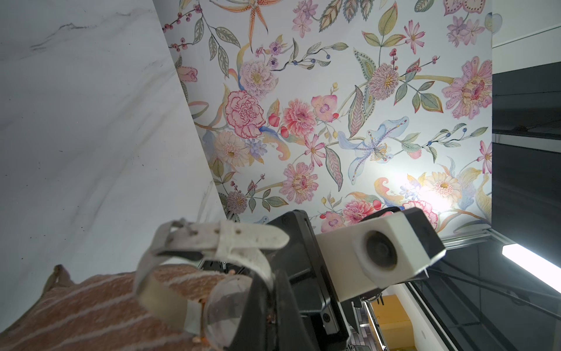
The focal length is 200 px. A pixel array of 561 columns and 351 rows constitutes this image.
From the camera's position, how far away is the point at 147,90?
1.450 feet

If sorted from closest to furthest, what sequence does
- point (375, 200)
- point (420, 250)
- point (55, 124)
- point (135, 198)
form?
point (420, 250) < point (55, 124) < point (135, 198) < point (375, 200)

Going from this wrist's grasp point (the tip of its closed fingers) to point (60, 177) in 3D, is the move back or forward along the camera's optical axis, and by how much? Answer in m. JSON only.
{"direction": "forward", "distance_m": 0.156}

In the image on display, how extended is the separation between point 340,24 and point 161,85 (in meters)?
0.542

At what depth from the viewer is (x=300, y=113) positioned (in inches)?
26.23

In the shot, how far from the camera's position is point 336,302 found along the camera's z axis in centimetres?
15.2

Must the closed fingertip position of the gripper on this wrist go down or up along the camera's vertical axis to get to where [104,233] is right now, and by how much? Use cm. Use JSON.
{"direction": "down", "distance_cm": 3.5}

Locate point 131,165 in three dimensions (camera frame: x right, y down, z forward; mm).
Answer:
(-268, -9, 359)

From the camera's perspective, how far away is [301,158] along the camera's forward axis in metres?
0.704

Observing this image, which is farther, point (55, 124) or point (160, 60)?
point (160, 60)

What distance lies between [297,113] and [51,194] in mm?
587

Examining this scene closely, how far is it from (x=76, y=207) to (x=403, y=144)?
817 millimetres

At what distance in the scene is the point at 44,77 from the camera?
10.13 inches

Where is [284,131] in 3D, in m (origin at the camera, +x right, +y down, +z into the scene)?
(0.022, -0.131, 0.684)

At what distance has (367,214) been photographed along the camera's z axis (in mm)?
743

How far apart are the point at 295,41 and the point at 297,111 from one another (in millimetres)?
199

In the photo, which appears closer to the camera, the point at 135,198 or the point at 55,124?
the point at 55,124

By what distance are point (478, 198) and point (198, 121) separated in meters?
1.027

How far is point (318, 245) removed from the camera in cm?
16.6

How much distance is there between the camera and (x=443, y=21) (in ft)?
1.901

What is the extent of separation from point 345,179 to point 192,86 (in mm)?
612

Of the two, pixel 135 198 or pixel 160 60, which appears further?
pixel 160 60

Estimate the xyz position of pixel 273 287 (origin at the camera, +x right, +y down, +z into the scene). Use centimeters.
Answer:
(-0.2, 4.4, 8.0)

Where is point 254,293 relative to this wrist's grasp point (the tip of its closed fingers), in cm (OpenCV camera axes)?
(-0.9, -0.8, -2.2)

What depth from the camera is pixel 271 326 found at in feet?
0.212

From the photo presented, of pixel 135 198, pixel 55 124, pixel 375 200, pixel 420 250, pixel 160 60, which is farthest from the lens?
pixel 375 200

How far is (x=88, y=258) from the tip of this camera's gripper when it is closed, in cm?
30.9
